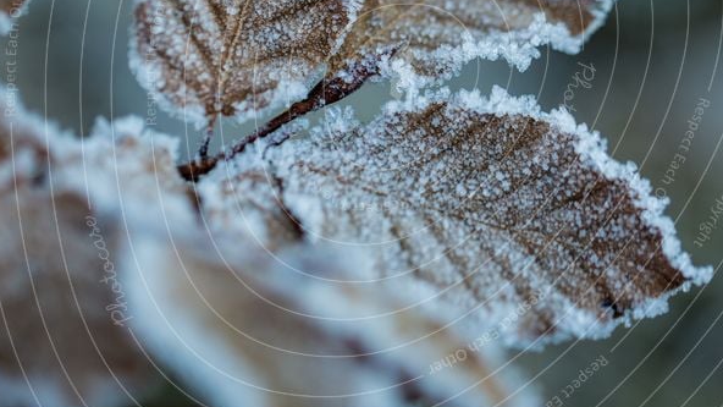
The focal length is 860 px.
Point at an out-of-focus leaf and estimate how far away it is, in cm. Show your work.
Position in the image: (298, 318)
Edges: (133, 248), (533, 406)
Span in pixels = sqrt((533 - 133)^2 + (406 - 248)^2) = 430 px
True span ≈ 5.4 cm
Distance = focal length * true span / span in pixels = 860 * 5.4 / 430 = 10.8 cm
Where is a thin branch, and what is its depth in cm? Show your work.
Position in the image: (285, 117)
Edges: (182, 176), (375, 66)
Span in pixels = sqrt((375 - 182)^2 + (176 - 66)^2) = 222 px
True span ≈ 2.8 cm
Distance = focal length * true span / span in pixels = 860 * 2.8 / 222 = 10.8 cm
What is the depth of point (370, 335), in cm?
10.9
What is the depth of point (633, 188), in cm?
11.0
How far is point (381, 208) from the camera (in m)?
0.109
